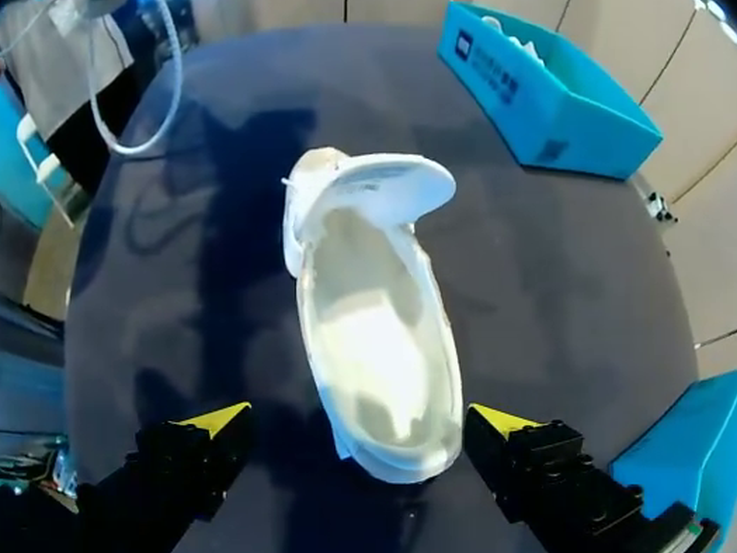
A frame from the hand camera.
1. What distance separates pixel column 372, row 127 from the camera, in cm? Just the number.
36.3
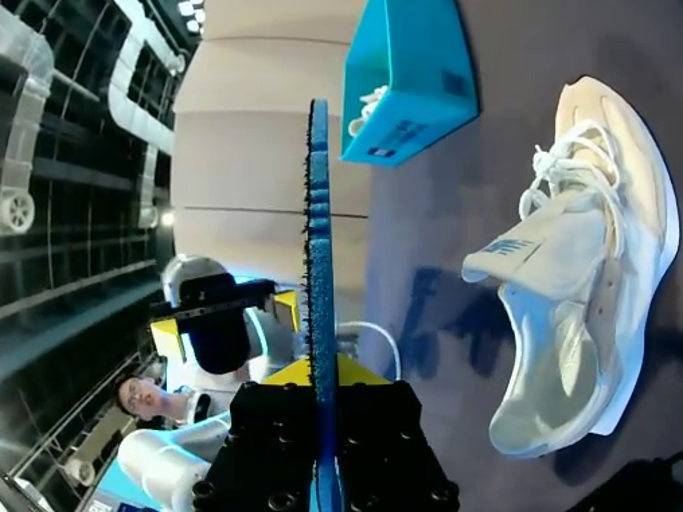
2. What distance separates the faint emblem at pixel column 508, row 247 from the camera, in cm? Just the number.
11.5
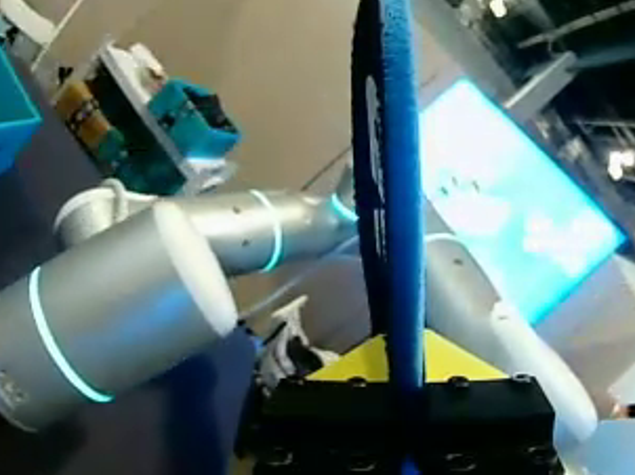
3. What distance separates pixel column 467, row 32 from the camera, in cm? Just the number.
790.6
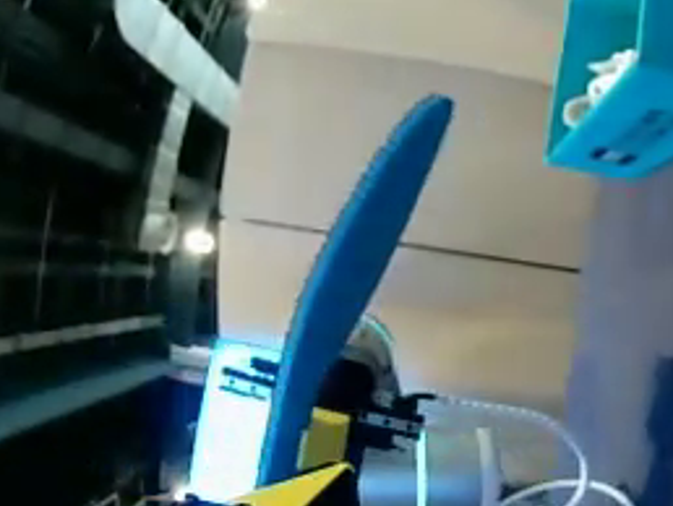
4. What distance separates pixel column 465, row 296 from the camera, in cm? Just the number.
201.9
